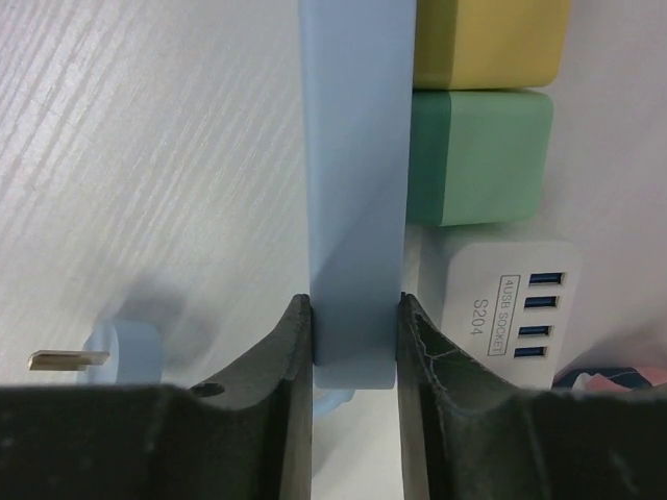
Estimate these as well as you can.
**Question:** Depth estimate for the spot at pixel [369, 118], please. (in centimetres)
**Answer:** 10.7 centimetres

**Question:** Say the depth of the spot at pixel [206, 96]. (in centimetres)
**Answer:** 14.7 centimetres

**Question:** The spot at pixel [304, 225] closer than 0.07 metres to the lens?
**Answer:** no

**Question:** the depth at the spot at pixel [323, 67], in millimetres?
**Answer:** 102 millimetres

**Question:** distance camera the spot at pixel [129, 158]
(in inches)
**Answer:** 6.0 inches

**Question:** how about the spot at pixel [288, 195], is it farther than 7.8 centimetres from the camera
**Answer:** yes

